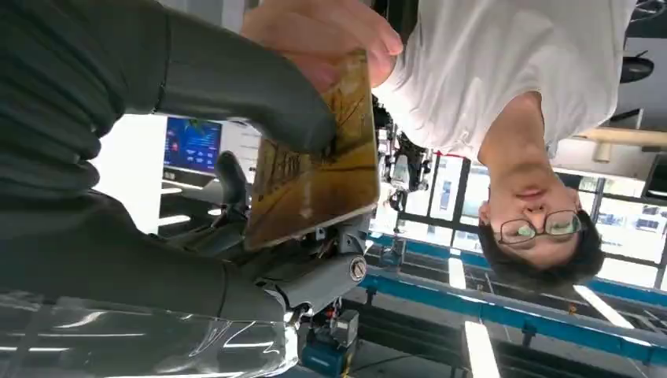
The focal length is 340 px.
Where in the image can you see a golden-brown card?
(315, 174)

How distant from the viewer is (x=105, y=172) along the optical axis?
320.0cm

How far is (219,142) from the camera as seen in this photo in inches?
338.47
